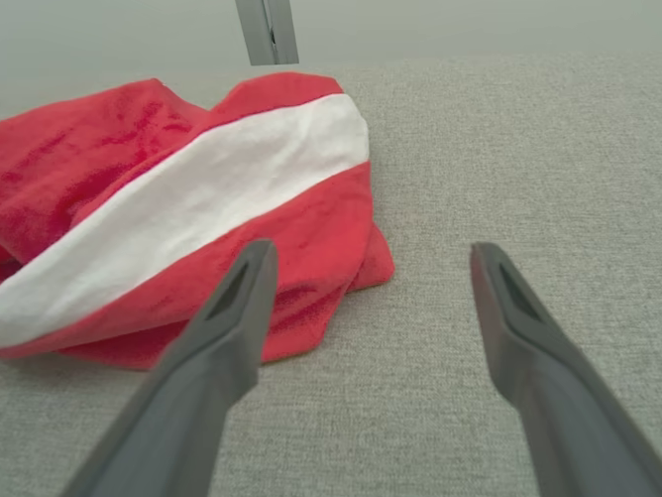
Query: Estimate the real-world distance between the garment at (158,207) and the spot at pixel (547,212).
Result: Just about 0.175 metres.
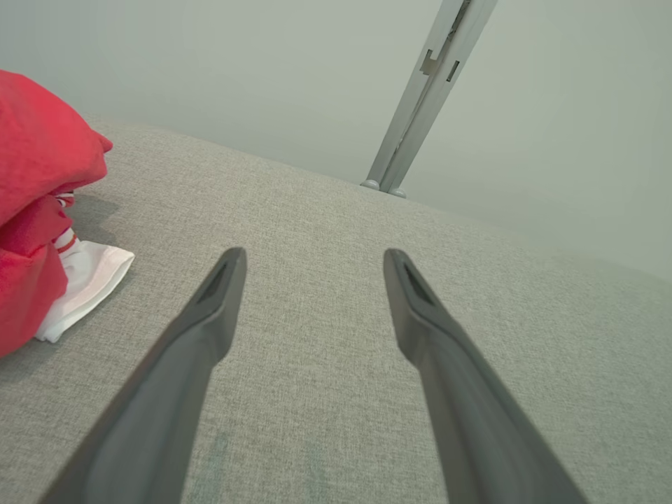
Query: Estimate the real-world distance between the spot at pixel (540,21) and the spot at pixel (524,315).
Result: Just about 0.504 metres.
